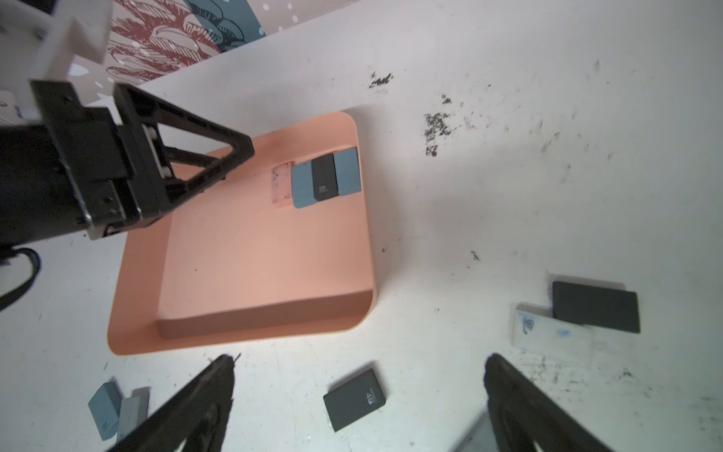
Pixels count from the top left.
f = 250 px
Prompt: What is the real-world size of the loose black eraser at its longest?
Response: 0.047 m

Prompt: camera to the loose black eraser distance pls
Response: 0.198 m

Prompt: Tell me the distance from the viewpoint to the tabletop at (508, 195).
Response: 0.218 m

